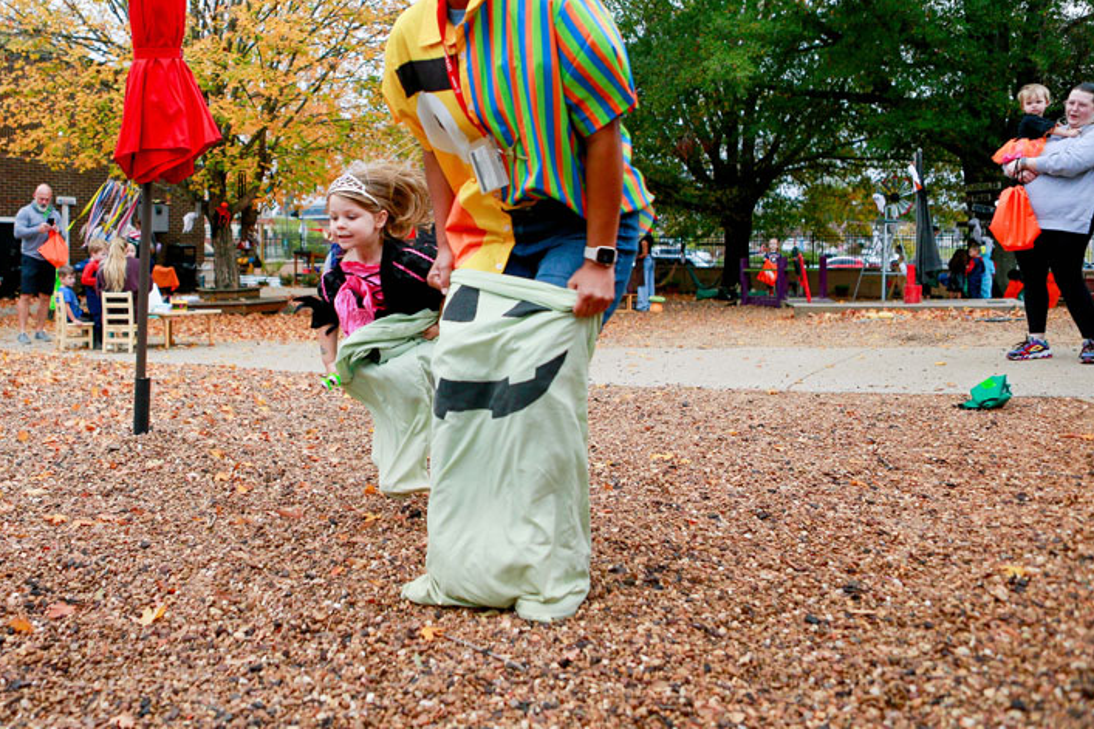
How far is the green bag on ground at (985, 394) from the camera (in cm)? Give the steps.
Edges: (958, 404), (1011, 393)
Physical span ≈ 27.1 cm
Apparent span = √((1011 − 958)² + (404 − 393)²) = 54 px
Focal length ≈ 950 px
Depth = focal length × physical span ÷ apparent span = 950 × 27.1 ÷ 54 = 476.8 cm
